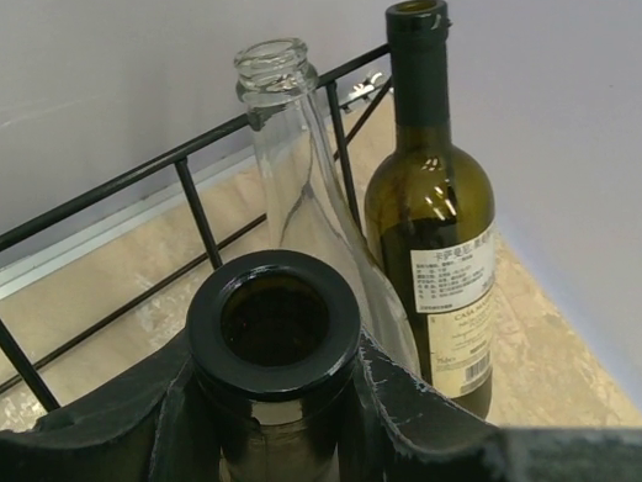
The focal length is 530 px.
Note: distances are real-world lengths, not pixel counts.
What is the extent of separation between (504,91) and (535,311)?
208mm

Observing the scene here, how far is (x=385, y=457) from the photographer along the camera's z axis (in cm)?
6.3

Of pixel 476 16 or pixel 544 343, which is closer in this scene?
pixel 476 16

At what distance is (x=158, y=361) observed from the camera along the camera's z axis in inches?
3.94

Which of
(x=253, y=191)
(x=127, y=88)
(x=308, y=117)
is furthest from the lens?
(x=253, y=191)

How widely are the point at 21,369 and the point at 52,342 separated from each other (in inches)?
7.13

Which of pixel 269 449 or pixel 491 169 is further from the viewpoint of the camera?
pixel 491 169

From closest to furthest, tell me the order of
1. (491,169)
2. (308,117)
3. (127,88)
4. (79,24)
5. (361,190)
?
(308,117) < (79,24) < (127,88) < (361,190) < (491,169)

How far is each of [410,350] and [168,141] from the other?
239 mm

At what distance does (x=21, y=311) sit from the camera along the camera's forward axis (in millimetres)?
354

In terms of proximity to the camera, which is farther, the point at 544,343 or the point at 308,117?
the point at 544,343

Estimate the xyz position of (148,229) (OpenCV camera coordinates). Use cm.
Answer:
(-13.3, -0.9, 40.6)

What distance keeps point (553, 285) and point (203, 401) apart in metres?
0.48

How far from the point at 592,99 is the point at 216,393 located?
41.7 centimetres

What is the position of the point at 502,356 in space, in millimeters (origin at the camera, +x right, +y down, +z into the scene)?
(162, 103, 480)

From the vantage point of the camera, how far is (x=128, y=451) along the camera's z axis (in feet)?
0.22

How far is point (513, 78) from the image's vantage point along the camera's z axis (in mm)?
452

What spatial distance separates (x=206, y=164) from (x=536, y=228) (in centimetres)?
31.4

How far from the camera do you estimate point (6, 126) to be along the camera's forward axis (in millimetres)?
274

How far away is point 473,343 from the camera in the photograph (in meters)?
0.33

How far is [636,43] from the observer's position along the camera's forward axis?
0.37 meters

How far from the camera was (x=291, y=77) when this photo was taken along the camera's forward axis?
0.653 feet

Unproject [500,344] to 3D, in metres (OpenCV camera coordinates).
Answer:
(0.162, 0.093, 0.484)
